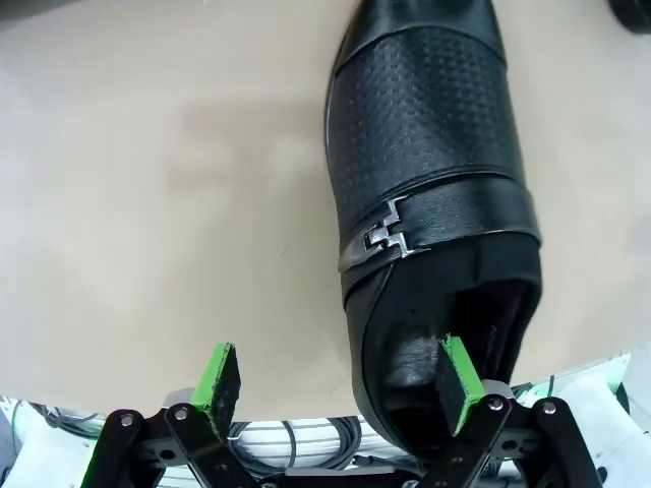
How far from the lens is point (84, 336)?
214 millimetres

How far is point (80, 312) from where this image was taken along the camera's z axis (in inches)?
8.23

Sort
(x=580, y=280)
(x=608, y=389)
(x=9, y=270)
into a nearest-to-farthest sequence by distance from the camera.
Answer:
(x=9, y=270), (x=580, y=280), (x=608, y=389)

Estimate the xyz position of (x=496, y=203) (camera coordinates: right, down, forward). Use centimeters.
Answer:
(6.2, -1.5, 12.2)

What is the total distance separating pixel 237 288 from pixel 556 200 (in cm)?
21.5

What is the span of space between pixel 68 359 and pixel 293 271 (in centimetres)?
18.8

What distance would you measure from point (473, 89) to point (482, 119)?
0.048ft

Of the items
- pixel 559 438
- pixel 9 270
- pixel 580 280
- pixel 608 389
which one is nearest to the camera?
pixel 559 438

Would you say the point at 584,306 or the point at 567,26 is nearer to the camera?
the point at 567,26

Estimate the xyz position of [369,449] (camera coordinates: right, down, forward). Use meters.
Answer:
(0.062, 0.282, 0.454)

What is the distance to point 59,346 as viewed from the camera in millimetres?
216

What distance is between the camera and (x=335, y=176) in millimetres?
168

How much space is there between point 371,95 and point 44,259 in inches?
8.90

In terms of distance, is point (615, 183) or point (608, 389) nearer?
point (615, 183)

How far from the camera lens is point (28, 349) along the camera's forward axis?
0.704 ft

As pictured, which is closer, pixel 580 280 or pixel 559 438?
pixel 559 438

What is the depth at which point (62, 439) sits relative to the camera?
0.378 m

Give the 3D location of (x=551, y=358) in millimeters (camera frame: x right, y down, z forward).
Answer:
(187, 92, 253)

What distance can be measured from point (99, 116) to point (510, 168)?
0.213 meters

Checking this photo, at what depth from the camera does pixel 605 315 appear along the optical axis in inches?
9.74

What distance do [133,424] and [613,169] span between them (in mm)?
315

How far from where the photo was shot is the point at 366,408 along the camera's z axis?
6.19 inches

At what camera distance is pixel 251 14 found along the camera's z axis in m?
0.167
